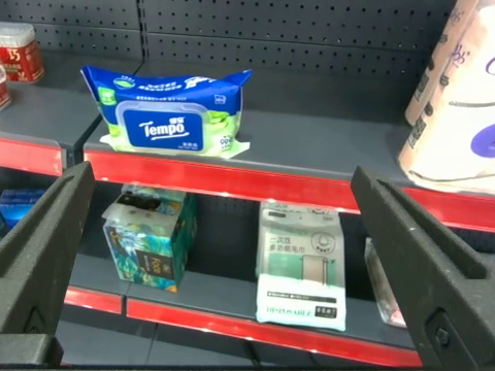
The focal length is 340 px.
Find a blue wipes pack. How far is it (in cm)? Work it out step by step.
Location: (171, 114)
Endpoints: (100, 110), (240, 114)
Apparent size = sqrt((240 - 100)^2 + (114 - 110)^2) = 140 px
Physical size: about 16.5 cm
Depth = focal length * physical size / apparent size = 340 * 16.5 / 140 = 40.1 cm
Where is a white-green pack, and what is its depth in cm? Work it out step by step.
Location: (301, 295)
Endpoints: (257, 265), (343, 267)
Apparent size = sqrt((343 - 257)^2 + (267 - 265)^2) = 86 px
Physical size: about 17.3 cm
Depth = focal length * physical size / apparent size = 340 * 17.3 / 86 = 68.4 cm
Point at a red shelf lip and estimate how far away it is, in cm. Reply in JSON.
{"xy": [18, 155], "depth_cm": 46.0}
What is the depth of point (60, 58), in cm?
65.4
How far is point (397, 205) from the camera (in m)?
0.106
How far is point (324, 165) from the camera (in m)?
0.424
